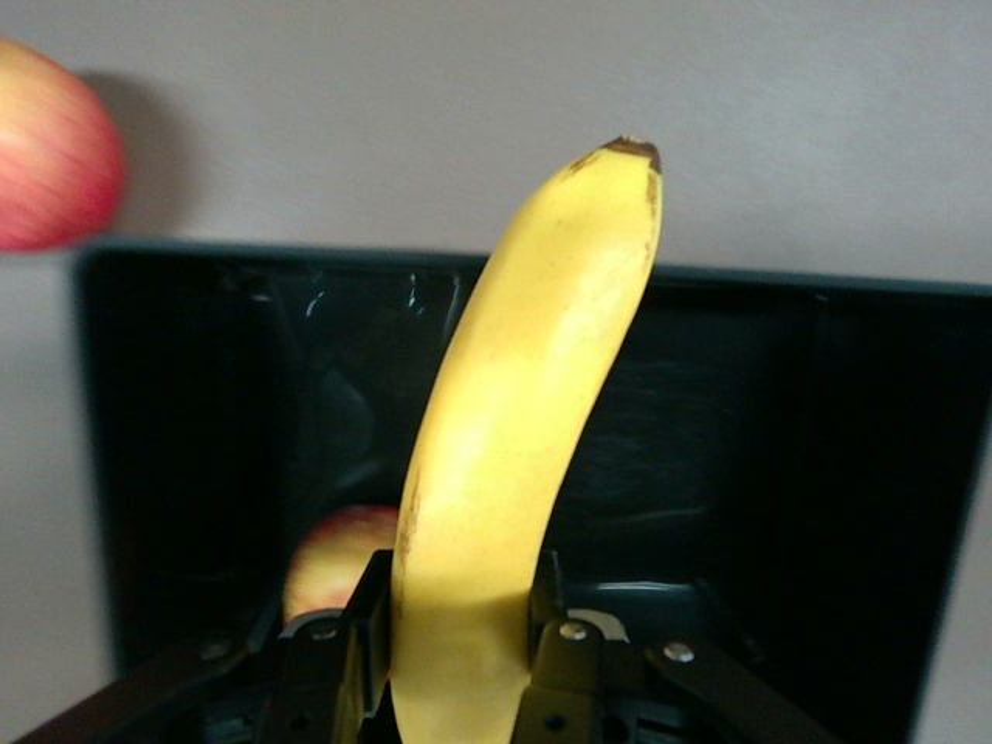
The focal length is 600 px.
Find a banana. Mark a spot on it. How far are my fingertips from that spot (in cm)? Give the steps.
Where the fingertips would meet: pixel (463, 605), depth ≈ 16.4 cm
Banana: pixel (560, 290), depth ≈ 12.7 cm
Ahead = object depth − fingertip depth = 12.7 − 16.4 = -3.7 cm
Right of the fingertips ≈ 2.3 cm
Down from the fingertips ≈ -8.1 cm
Distance = √(ahead² + right² + down²) = √((-3.7)² + 2.3² + (-8.1)²) = 9.2 cm
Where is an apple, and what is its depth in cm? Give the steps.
Location: (64, 166)
Edges: (63, 67), (63, 244)
Size in pixels = 244 − 67 = 177 px
True size ≈ 6.6 cm
Distance = focal length × true size / size in pixels = 600 × 6.6 / 177 = 22.4 cm
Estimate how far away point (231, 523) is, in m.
0.311
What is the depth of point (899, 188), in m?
0.296
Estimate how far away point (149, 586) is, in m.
0.239
